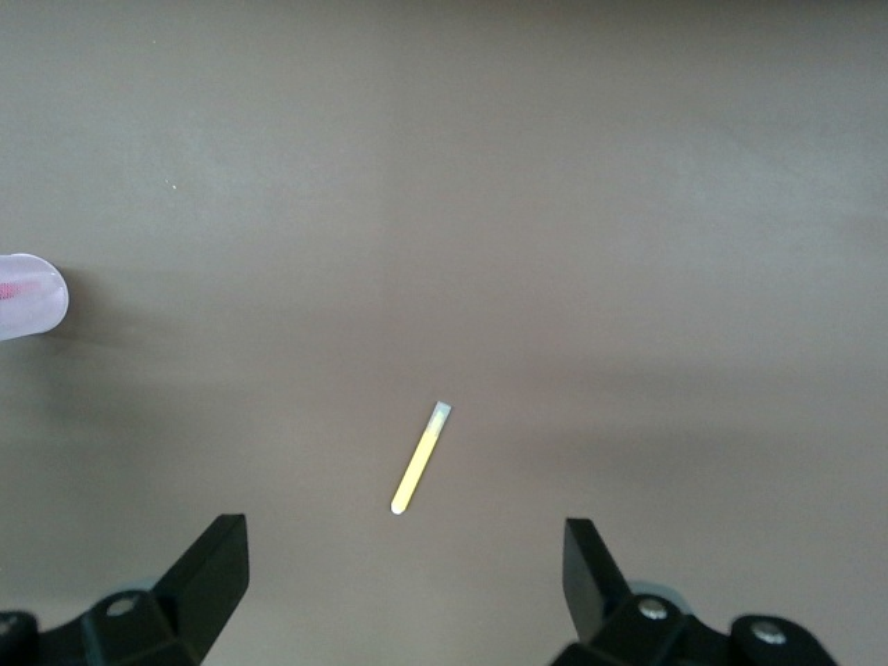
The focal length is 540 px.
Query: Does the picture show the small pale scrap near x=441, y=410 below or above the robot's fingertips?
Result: above
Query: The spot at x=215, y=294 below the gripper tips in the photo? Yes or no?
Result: no
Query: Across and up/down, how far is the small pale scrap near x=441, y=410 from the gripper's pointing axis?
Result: right 0.9cm, down 6.6cm
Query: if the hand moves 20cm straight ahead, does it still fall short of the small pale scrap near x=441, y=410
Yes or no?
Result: yes
